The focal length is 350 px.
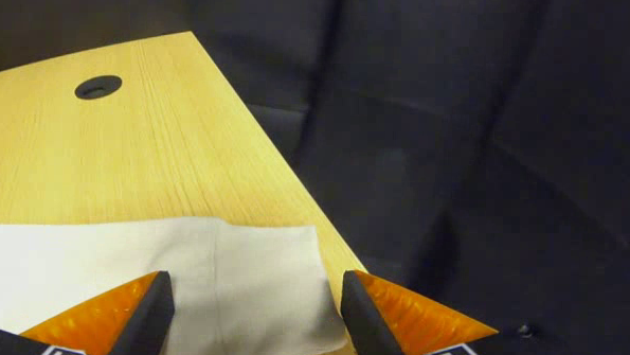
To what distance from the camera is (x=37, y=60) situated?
0.323m

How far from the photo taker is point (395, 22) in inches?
15.53

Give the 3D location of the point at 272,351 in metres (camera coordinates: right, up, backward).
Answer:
(-0.015, -0.093, -0.140)

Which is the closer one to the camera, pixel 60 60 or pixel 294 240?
pixel 294 240

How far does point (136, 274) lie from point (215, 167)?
11.0 centimetres

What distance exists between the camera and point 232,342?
137 millimetres

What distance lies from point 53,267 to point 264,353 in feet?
0.409

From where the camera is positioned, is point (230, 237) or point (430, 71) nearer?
point (230, 237)

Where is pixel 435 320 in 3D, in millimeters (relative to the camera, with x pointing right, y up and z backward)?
(44, -57, -104)

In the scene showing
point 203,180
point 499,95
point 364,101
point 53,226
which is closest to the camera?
point 53,226

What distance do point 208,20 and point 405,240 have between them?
0.507 meters

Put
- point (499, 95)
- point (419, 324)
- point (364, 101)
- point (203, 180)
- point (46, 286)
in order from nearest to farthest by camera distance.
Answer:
1. point (419, 324)
2. point (46, 286)
3. point (203, 180)
4. point (499, 95)
5. point (364, 101)

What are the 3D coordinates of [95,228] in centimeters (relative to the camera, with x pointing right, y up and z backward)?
(-12.7, -3.9, -17.0)

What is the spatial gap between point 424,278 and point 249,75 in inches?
19.24

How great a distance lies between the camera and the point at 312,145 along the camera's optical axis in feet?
1.912

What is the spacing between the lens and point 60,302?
0.421ft

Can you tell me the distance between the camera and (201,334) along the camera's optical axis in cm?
13.6

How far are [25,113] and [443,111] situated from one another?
49.3 cm

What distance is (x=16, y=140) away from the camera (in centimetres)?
20.8

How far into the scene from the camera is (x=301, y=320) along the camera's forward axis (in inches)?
6.03

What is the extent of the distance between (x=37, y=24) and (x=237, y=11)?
0.937 ft

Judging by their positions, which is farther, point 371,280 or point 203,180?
point 203,180

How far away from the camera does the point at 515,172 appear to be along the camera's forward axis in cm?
38.6
